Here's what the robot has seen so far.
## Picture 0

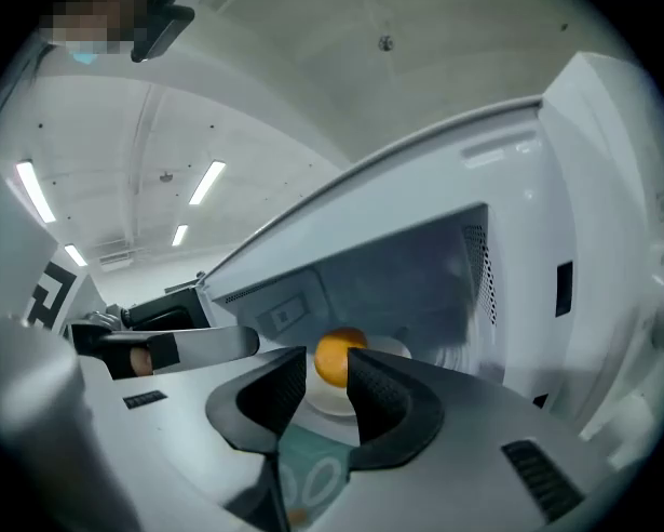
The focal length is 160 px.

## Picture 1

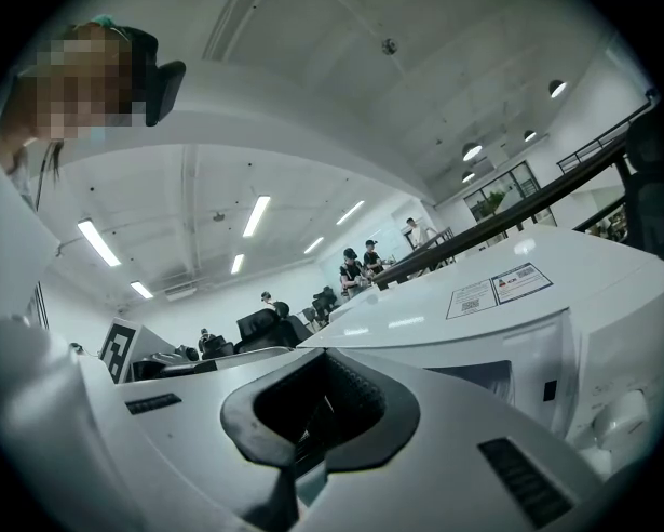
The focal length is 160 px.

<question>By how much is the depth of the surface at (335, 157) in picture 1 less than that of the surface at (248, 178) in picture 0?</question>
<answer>177.2 centimeters.</answer>
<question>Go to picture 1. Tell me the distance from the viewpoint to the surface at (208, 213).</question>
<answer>270.0 centimeters.</answer>
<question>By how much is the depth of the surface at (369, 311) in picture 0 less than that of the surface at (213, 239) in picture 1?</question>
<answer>306.7 centimeters.</answer>
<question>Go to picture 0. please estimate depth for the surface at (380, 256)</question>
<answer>32.7 centimeters.</answer>
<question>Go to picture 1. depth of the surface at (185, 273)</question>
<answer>378.9 centimeters.</answer>
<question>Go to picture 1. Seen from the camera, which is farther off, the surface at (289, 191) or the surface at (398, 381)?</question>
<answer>The surface at (289, 191).</answer>
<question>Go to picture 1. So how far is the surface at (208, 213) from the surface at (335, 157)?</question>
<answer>277.9 centimeters.</answer>
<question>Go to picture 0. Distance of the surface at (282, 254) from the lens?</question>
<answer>9.6 centimeters.</answer>
